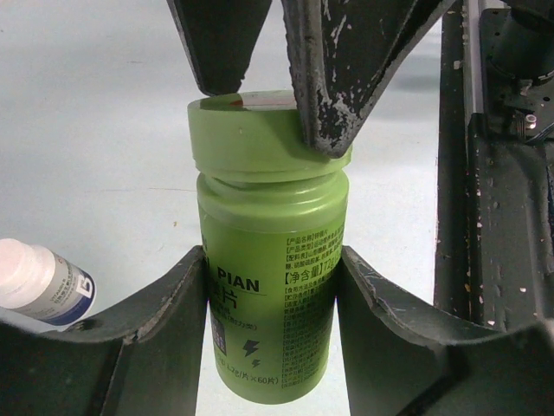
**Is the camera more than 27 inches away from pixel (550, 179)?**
no

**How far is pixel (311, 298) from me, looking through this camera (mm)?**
120 millimetres

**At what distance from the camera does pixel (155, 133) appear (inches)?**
16.9 inches

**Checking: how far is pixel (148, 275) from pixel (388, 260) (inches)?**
8.4 inches

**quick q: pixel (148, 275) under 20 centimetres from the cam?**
no

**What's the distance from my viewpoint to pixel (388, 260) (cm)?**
31.6 centimetres

